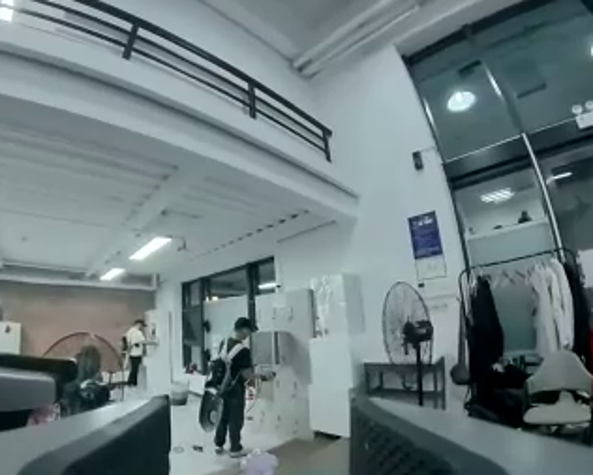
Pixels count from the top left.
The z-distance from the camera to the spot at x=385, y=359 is 290.3 centimetres.
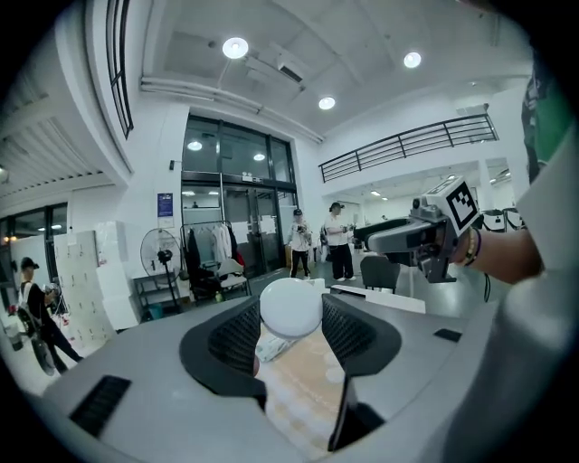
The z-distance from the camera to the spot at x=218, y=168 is 315.2 centimetres.
